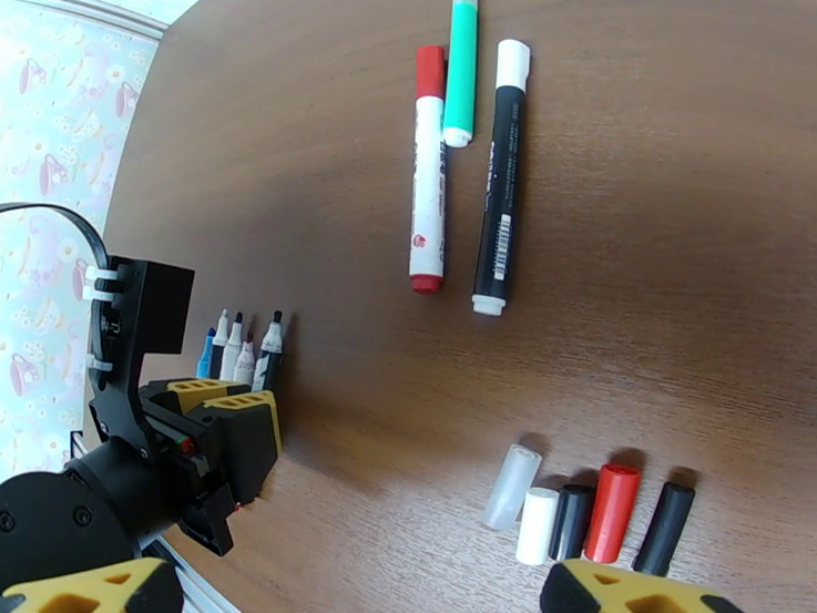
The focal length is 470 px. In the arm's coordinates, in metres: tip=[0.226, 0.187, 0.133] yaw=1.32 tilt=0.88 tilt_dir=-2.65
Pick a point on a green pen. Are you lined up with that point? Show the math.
Green pen: pixel (460, 58)
Spot straight below the gripper: (549, 496)
Gap right in the picture ≈ -0.022 m
Gap up in the picture ≈ 0.220 m
Picture right, in the arm's axes = (cos(yaw), sin(yaw)) = (cos(1.32), sin(1.32)) = (0.248, 0.969)
Picture up, in the arm's axes = (-sin(yaw), cos(yaw)) = (-0.969, 0.248)
Move = gap right × picture right + gap up × picture up = -0.022 × (0.248, 0.969) + 0.220 × (-0.969, 0.248) = (-0.219, 0.033) m
New position = tip + move = (0.226, 0.187) + (-0.219, 0.033) = (0.007, 0.220) m
Length of the move = √((-0.219)² + 0.033²) = 0.221 m
Lined up (within 0.02 m)? 0.221 ≥ 0.02, so no
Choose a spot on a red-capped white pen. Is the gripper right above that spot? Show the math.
Red-capped white pen: pixel (427, 169)
Spot straight below the gripper: (549, 496)
Gap right in the picture ≈ -0.050 m
Gap up in the picture ≈ 0.155 m
Picture right, in the arm's axes = (cos(yaw), sin(yaw)) = (cos(1.32), sin(1.32)) = (0.248, 0.969)
Picture up, in the arm's axes = (-sin(yaw), cos(yaw)) = (-0.969, 0.248)
Move = gap right × picture right + gap up × picture up = -0.050 × (0.248, 0.969) + 0.155 × (-0.969, 0.248) = (-0.163, -0.010) m
New position = tip + move = (0.226, 0.187) + (-0.163, -0.010) = (0.063, 0.177) m
Length of the move = √((-0.163)² + (-0.010)²) = 0.163 m
Lined up (within 0.02 m)? 0.163 ≥ 0.02, so no
